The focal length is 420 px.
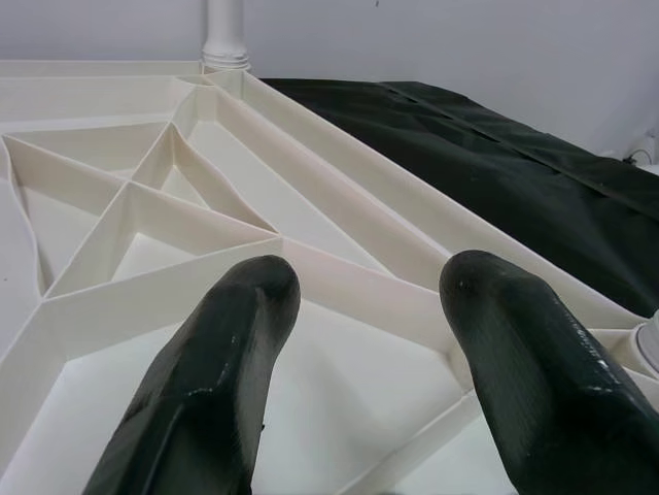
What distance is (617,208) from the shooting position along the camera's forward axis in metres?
0.419

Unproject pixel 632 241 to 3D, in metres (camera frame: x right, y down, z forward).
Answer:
(0.265, -0.007, 0.358)

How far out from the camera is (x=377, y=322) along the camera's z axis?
0.189m

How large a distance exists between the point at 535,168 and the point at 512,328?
1.585 ft

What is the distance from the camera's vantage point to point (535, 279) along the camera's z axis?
0.078 m

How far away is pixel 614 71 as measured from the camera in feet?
2.842

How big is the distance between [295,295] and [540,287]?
5.3cm

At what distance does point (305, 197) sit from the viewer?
0.930 feet

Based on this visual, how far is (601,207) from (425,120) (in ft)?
0.853

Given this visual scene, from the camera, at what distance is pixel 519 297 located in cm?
7.2

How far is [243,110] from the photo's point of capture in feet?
1.259

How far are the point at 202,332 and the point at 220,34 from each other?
16.49 inches

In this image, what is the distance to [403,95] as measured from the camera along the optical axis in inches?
24.61

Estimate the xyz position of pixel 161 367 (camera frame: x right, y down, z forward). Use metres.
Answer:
(-0.026, 0.018, 0.062)

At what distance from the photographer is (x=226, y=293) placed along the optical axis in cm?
7.4

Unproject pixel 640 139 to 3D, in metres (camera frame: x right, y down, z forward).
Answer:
(0.744, -0.264, 0.976)
